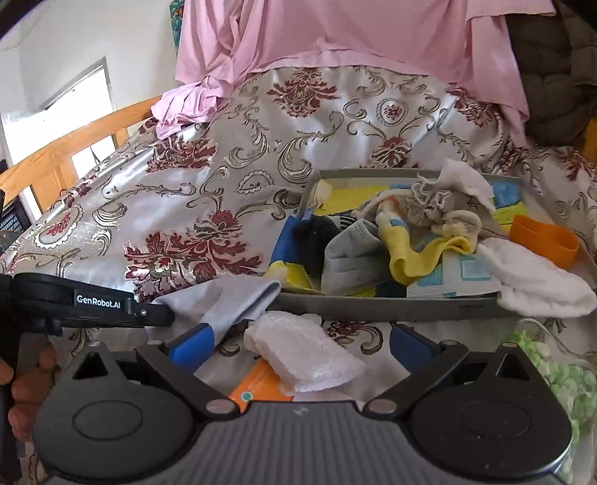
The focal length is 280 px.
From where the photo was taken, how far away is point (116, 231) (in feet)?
0.921

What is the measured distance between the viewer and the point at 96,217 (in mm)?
279

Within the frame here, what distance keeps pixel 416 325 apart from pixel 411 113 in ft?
1.278

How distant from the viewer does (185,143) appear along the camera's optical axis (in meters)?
0.510

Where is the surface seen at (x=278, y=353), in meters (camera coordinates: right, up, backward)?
(-0.014, -0.055, -0.157)

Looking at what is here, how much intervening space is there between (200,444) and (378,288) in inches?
8.58

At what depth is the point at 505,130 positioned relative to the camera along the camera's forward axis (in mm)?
405

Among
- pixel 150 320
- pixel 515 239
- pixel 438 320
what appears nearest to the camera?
pixel 150 320

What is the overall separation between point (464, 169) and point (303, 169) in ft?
0.851

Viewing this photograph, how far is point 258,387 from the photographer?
156mm

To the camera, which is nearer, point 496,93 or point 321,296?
point 321,296

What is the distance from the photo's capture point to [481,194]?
218 mm

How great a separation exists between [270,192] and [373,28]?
688 millimetres

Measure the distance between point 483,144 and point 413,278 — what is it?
1.210 feet

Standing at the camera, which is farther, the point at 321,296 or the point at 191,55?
the point at 191,55

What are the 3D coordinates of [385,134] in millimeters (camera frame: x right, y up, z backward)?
(143, 216, -429)

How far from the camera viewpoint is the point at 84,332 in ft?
0.676

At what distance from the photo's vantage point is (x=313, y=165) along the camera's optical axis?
41.9 centimetres

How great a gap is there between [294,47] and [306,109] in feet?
1.359

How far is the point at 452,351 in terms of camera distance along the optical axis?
0.078 m

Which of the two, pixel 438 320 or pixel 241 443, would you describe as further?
pixel 438 320

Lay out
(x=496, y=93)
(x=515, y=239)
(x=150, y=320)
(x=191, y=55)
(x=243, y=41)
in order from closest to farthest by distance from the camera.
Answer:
(x=150, y=320) < (x=515, y=239) < (x=496, y=93) < (x=243, y=41) < (x=191, y=55)

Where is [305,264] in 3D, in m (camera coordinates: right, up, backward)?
(0.003, -0.005, -0.251)
